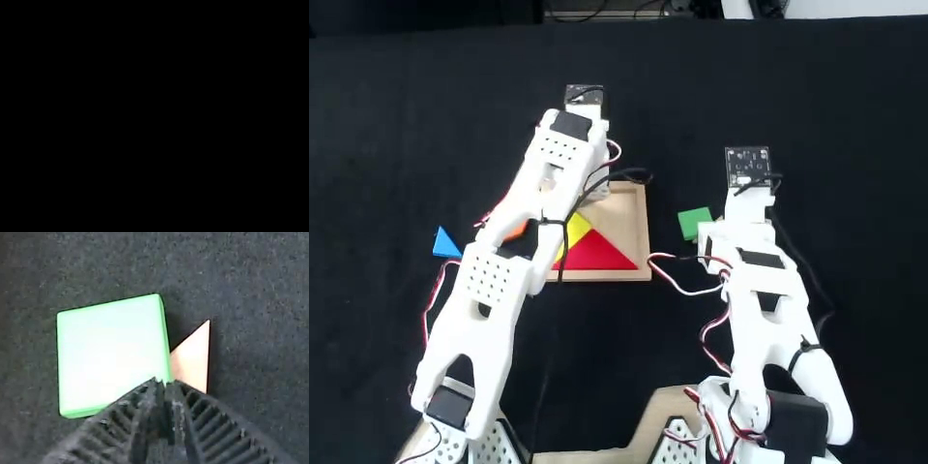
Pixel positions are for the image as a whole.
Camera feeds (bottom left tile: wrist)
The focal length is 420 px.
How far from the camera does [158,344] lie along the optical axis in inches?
5.20

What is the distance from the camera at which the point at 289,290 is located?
0.147m

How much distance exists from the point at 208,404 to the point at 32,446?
6.6 centimetres

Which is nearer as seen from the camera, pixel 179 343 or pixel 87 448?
pixel 87 448

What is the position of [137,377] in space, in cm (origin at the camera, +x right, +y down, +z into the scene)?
(-0.5, 0.9, 13.0)

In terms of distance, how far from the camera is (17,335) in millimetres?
151

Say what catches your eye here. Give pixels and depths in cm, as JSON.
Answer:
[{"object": "green square", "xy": [111, 354], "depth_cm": 13.4}, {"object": "small pale-orange triangle", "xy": [193, 363], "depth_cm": 13.9}]

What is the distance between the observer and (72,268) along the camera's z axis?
0.501ft

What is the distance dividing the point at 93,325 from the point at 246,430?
62 mm

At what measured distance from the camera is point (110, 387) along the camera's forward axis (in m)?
0.131

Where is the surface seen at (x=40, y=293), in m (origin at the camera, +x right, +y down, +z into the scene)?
(-0.040, -0.019, 0.152)

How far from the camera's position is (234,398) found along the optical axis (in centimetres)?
14.4

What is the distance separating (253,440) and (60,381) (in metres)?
0.065

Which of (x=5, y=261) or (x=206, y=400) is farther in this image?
(x=5, y=261)

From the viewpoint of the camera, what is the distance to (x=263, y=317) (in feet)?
0.482

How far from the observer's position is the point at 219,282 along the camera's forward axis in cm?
14.9

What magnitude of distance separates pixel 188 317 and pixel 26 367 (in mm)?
58
